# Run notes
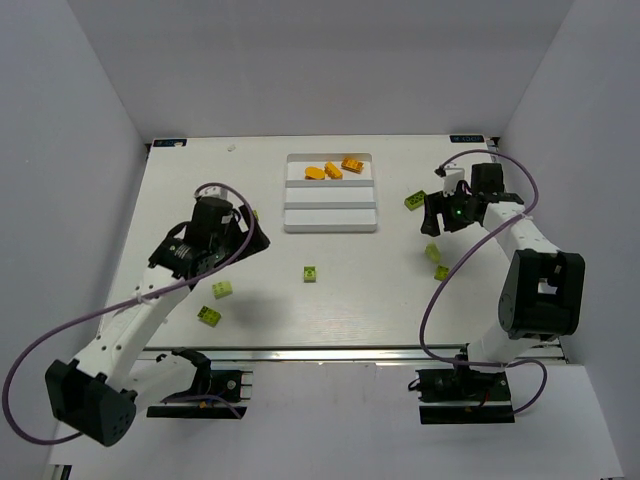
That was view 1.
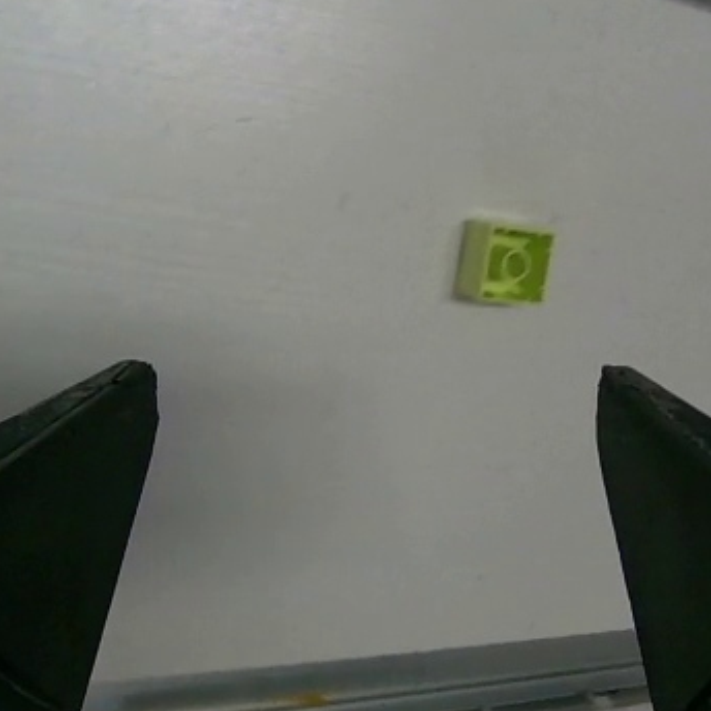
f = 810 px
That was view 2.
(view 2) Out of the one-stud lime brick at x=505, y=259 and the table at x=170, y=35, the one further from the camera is the one-stud lime brick.
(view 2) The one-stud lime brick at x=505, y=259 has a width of 4 cm.
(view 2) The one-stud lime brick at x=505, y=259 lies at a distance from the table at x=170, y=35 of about 15 cm.
